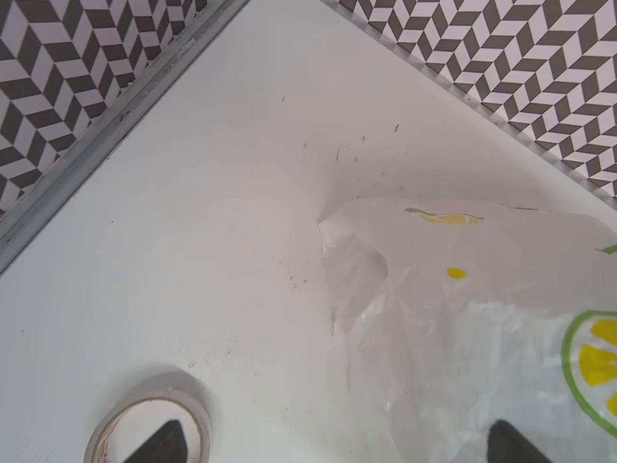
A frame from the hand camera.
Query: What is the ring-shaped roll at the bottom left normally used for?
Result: Sticking or sealing things together
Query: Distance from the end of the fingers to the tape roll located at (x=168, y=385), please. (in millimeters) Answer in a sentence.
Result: It measures 269 mm.
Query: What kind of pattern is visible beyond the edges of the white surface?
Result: It is a geometric zigzag pattern of dark and light slanted shapes.
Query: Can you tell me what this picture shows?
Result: A roll of tape and a white plastic bag with yellow and green printing lie on a scuffed white surface, with a geometric pattern beyond its edges.
